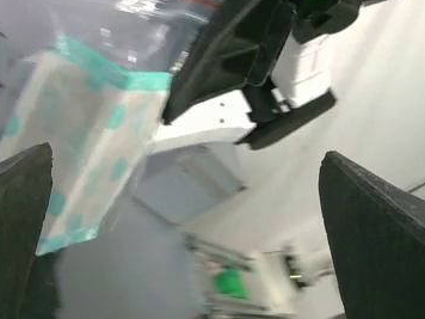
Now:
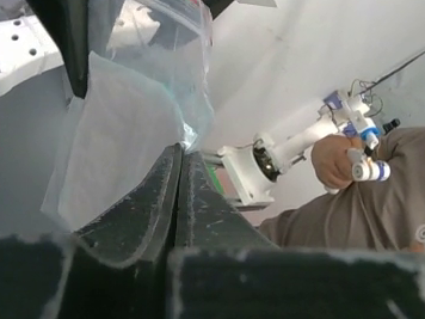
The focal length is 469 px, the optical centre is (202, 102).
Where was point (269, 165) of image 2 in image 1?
[297, 275]
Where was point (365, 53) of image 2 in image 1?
[381, 172]
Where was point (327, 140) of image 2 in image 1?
hidden
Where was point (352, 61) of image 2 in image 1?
hidden
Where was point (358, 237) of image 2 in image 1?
out of view
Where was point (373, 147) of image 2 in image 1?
hidden
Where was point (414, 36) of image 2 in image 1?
out of view
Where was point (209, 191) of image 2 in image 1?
on the gripper
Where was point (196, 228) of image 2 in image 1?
on the gripper
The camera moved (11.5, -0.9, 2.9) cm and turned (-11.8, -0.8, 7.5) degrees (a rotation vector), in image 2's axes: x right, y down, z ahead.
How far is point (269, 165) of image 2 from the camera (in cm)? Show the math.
Match in image 1: (297, 275)
Lens distortion: small
Corrected for the turn = (297, 275) rotated by (11.8, 0.8, -7.5) degrees = (314, 159)
Shift in x = 314 - 269 = 45 px
Pixels from centre = 314 - 202 = 112 px
Depth = (focal length · move right - pixels from centre · move ahead) / shift = (469 · 11.5 - 112 · 2.9) / 45 = (5393.5 - 324.8) / 45 = 5068.7 / 45 = 112.6 cm
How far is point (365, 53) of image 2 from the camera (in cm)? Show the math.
Match in image 1: (381, 172)
Lens distortion: small
Corrected for the turn = (381, 172) rotated by (11.8, 0.8, -7.5) degrees = (389, 51)
Shift in x = 389 - 365 = 24 px
Pixels from centre = 389 - 202 = 187 px
Depth = (focal length · move right - pixels from centre · move ahead) / shift = (469 · 11.5 - 187 · 2.9) / 24 = (5393.5 - 542.3) / 24 = 4851.2 / 24 = 202.1 cm
